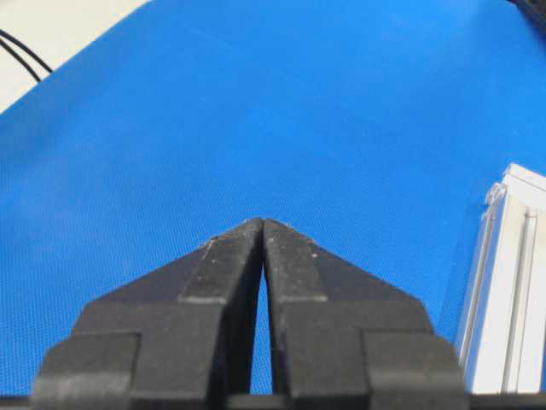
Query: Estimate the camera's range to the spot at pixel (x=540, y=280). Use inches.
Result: 12.0
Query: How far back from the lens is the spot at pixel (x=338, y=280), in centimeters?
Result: 9.3
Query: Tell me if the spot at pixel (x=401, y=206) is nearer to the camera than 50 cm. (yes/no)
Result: Yes
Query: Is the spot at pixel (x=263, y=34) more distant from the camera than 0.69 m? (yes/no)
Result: No
